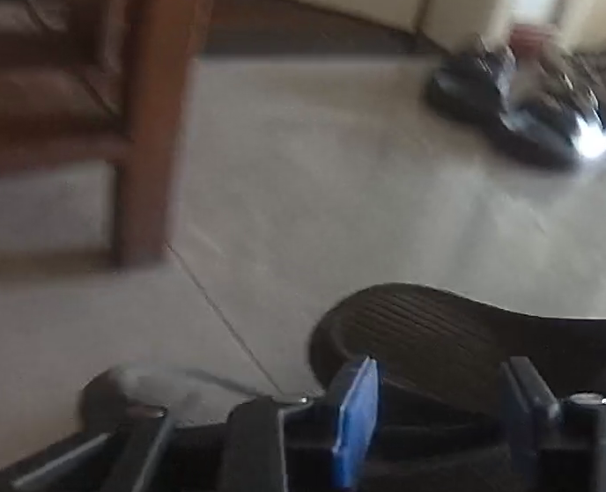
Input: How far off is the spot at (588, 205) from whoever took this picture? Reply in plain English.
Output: Depth: 0.661 m.
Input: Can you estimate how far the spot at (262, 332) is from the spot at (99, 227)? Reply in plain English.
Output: Approximately 0.148 m.
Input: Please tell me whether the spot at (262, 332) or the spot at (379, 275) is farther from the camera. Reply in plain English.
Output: The spot at (379, 275) is more distant.
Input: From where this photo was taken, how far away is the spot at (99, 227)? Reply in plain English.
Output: Maybe 0.459 m.
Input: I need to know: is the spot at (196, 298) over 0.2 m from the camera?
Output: Yep
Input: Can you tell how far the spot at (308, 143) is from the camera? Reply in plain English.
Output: Roughly 0.646 m from the viewpoint.
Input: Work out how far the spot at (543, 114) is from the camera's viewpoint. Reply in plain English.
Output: Close to 0.748 m.
